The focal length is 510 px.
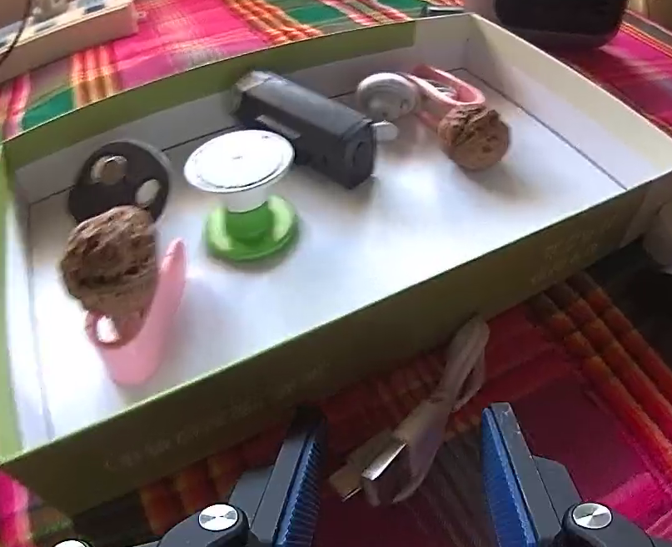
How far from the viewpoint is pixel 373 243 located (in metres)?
0.177

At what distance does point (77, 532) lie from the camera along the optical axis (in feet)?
0.369

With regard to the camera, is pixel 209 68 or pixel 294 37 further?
pixel 294 37

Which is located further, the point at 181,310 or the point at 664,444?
the point at 181,310

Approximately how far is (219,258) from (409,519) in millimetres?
105

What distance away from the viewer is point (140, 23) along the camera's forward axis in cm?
35.0

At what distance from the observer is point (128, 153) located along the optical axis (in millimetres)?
179

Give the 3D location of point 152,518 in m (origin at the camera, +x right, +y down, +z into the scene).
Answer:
(-0.049, 0.062, 0.116)

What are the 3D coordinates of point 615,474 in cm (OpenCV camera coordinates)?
(7.6, 5.5, 11.8)

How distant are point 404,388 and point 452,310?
2.6cm

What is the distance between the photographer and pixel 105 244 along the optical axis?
119mm

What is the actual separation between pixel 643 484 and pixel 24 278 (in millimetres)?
212

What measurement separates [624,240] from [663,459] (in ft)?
0.276

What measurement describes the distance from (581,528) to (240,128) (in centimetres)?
20.8

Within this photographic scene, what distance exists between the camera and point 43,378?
0.141m

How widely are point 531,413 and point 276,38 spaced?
0.898 feet

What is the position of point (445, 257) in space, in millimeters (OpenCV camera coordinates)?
(37, -6, 172)

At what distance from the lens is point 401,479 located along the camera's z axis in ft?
0.365

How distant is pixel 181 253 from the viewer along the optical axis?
16.1cm

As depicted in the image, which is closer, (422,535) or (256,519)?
(256,519)

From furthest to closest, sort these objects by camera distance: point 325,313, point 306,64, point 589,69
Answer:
point 589,69
point 306,64
point 325,313

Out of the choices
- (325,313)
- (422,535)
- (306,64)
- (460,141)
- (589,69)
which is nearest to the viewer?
(422,535)

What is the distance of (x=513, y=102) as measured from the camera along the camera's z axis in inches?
9.52
